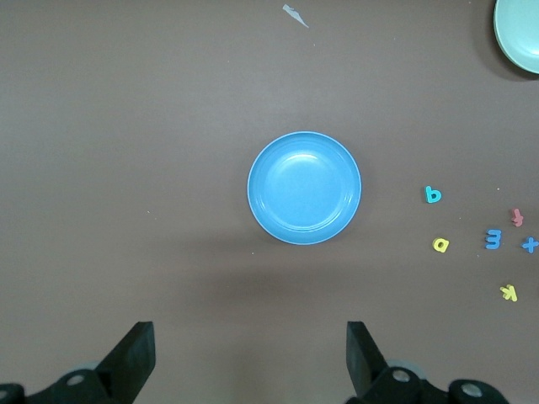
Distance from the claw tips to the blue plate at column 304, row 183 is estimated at 433 mm.
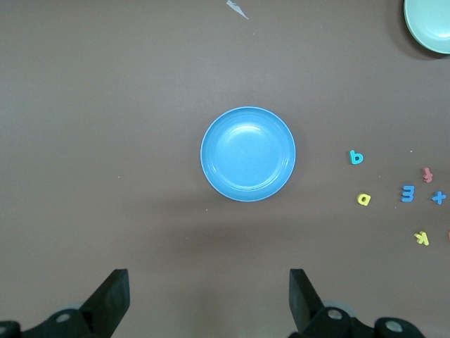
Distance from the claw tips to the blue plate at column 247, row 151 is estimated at 432 mm.
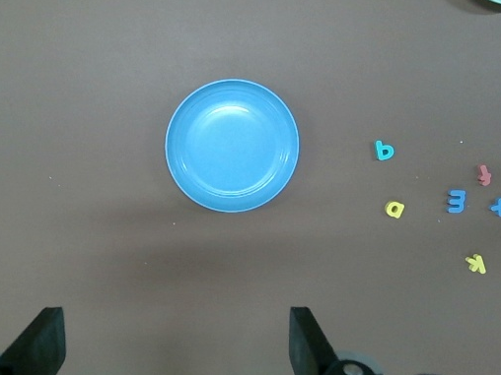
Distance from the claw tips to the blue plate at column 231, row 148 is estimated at 430 mm.
